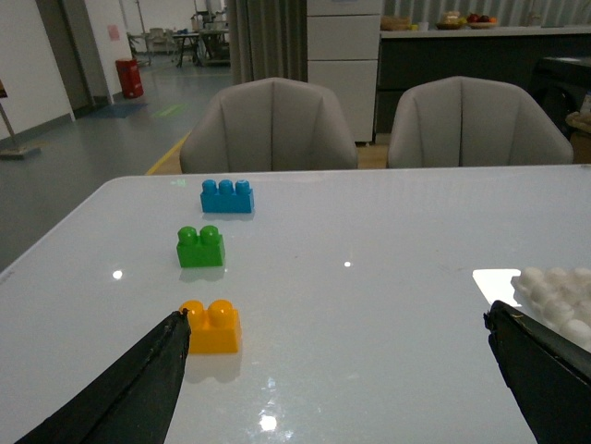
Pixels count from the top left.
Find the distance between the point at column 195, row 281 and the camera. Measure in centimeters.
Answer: 52.7cm.
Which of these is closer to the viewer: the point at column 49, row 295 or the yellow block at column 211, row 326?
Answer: The yellow block at column 211, row 326.
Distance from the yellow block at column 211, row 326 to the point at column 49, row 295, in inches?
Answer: 11.0in.
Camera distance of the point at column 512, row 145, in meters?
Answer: 1.040m.
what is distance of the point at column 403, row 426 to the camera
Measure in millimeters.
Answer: 335mm.
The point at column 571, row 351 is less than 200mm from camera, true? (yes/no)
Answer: Yes.
